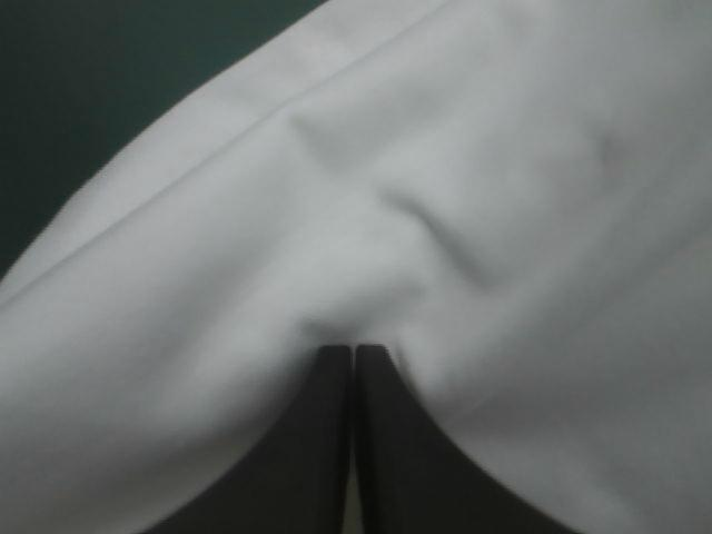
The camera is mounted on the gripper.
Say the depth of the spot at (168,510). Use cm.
11.7 centimeters
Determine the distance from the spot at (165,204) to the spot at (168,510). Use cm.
6.4 centimeters
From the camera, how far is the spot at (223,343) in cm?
11.7 centimeters
